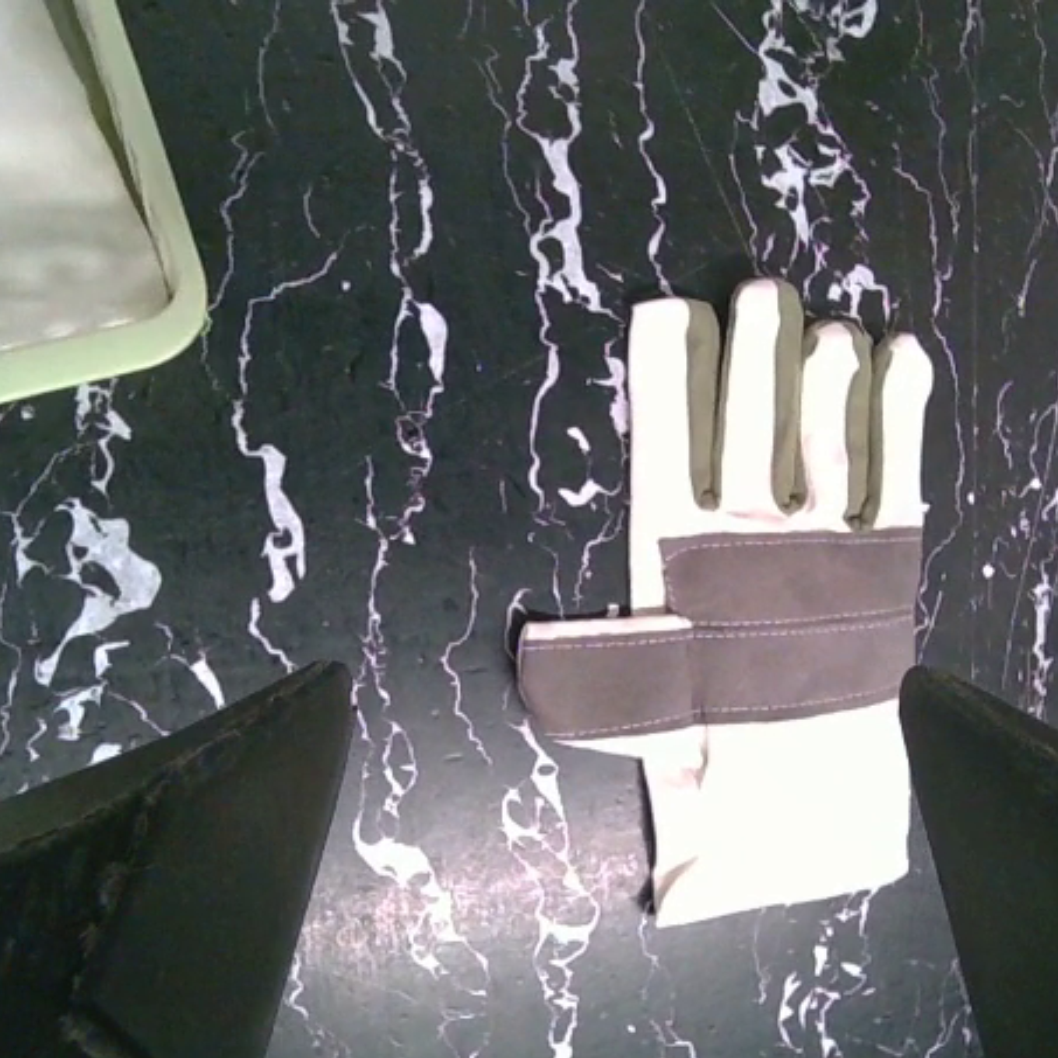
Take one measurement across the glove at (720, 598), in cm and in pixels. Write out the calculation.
Actual span ≈ 25.2 cm
Edges: (705, 916), (736, 293)
Apparent span = √((736 - 705)² + (916 - 293)²) = 624 px
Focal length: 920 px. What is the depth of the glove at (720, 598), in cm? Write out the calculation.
Distance from the camera = focal length × actual span / apparent span = 920 × 25.2 / 624 = 37.2 cm
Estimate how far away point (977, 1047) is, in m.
0.459
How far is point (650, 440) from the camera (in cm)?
35.3
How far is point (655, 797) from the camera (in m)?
0.367
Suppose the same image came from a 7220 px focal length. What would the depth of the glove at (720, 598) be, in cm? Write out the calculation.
Distance from the camera = focal length × actual span / apparent span = 7220 × 25.2 / 624 = 291.6 cm
